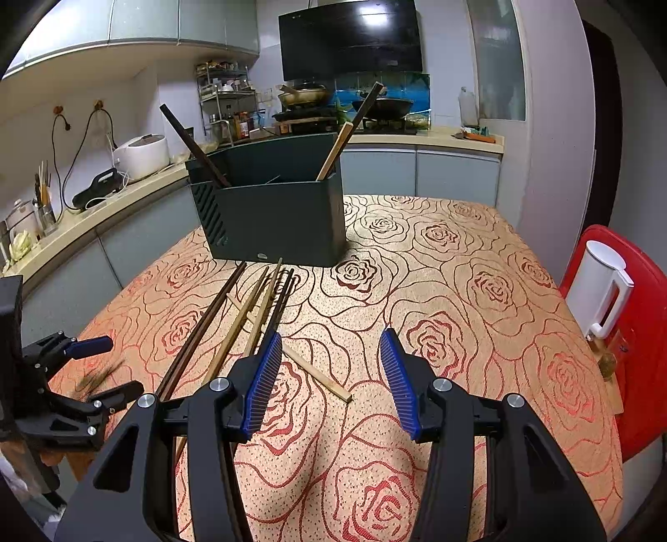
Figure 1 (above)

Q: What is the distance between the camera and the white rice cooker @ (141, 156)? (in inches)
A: The white rice cooker @ (141, 156) sits about 32.4 inches away.
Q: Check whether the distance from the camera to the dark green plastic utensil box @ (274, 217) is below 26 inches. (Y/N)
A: Y
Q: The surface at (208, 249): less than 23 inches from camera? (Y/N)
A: Y
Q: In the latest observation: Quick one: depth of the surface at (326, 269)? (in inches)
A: Maybe 13.1 inches.
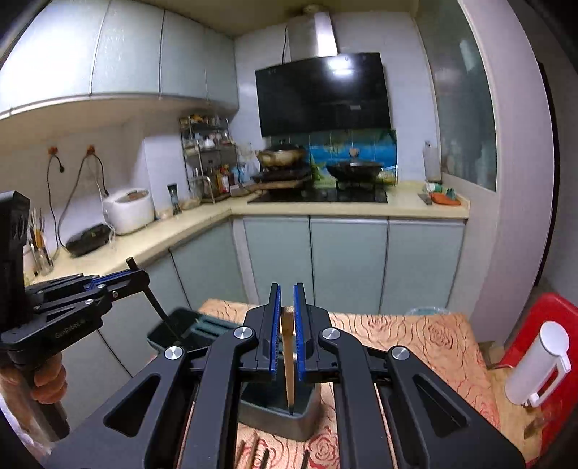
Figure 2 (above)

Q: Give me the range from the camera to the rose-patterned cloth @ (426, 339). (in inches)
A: The rose-patterned cloth @ (426, 339) sits about 13.6 inches away.
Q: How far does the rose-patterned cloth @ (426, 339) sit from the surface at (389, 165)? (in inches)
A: 48.0 inches or so.
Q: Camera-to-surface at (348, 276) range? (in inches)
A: Maybe 42.1 inches.
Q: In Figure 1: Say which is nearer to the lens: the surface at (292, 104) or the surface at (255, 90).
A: It looks like the surface at (292, 104) is nearer.
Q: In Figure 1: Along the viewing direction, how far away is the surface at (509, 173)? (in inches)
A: Roughly 30.7 inches from the viewpoint.
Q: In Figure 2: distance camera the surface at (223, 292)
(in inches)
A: It's roughly 45.6 inches from the lens.
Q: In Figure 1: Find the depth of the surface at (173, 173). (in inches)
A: I'd estimate 29.1 inches.
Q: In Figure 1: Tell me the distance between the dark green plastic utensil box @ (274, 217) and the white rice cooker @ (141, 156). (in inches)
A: Just about 40.8 inches.
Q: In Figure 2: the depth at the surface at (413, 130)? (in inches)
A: Maybe 44.6 inches.
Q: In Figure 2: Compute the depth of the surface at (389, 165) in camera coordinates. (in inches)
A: Around 50.7 inches.
